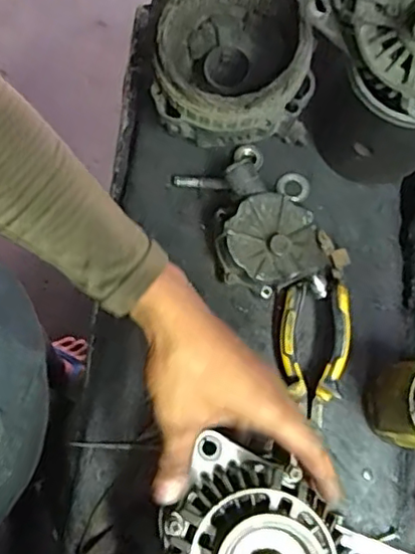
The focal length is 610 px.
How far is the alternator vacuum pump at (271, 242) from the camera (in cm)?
54.8
